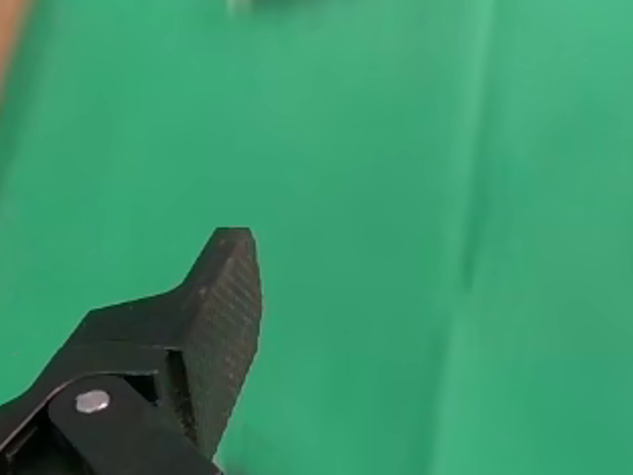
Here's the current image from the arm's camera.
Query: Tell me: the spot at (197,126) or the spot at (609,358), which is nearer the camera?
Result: the spot at (609,358)
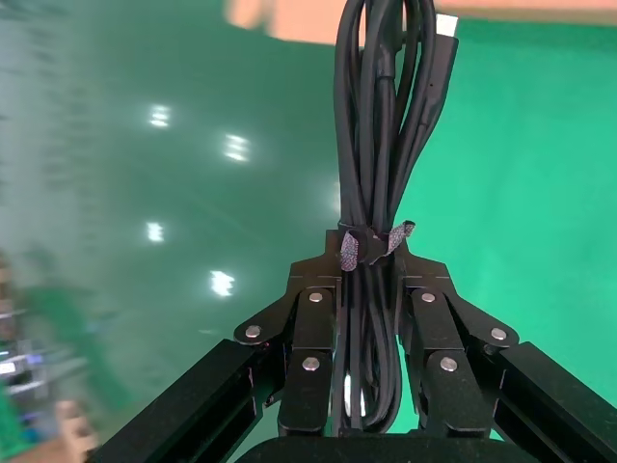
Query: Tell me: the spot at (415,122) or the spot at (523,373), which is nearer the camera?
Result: the spot at (523,373)
